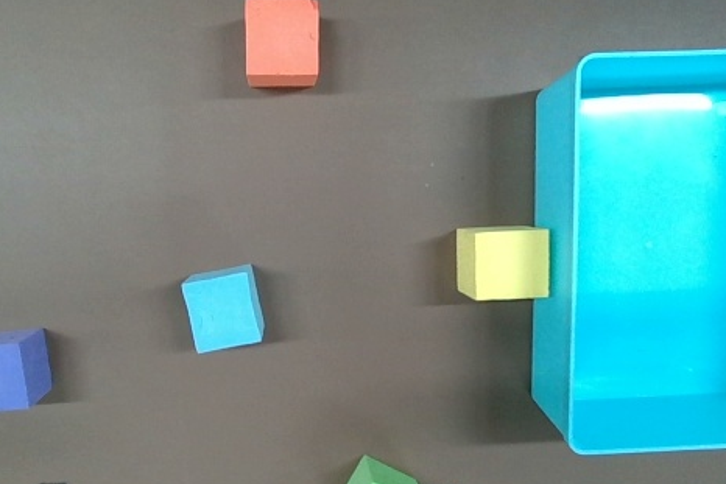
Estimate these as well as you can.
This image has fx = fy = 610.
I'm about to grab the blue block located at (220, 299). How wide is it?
6.2cm
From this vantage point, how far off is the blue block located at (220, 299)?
51.8cm
